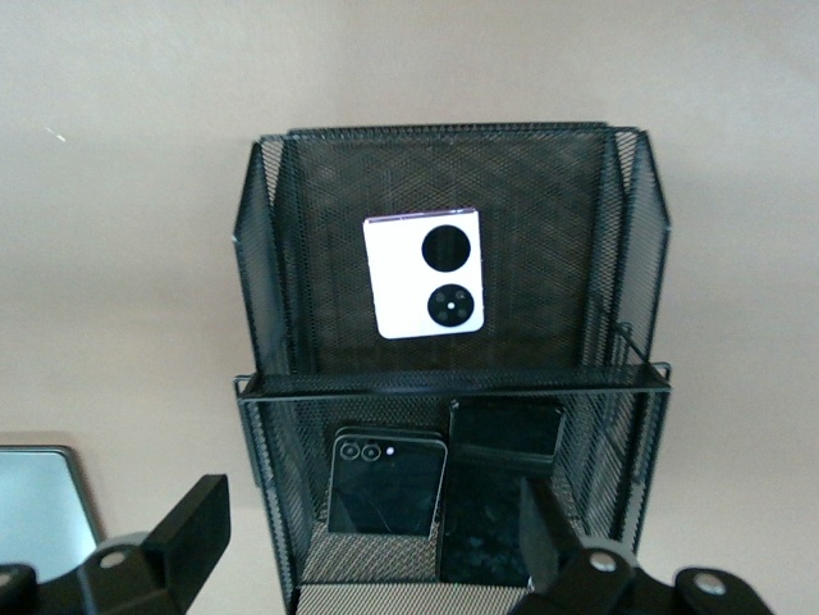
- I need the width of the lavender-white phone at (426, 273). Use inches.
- My estimate is 2.9 inches.
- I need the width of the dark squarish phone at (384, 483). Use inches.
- My estimate is 2.8 inches.
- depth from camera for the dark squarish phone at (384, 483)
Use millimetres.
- Its depth is about 320 millimetres.
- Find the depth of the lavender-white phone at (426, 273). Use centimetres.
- It's roughly 32.4 centimetres from the lens.
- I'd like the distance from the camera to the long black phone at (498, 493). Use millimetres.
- 328 millimetres, roughly.
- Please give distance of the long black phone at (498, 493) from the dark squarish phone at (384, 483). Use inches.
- Estimated: 3.0 inches.
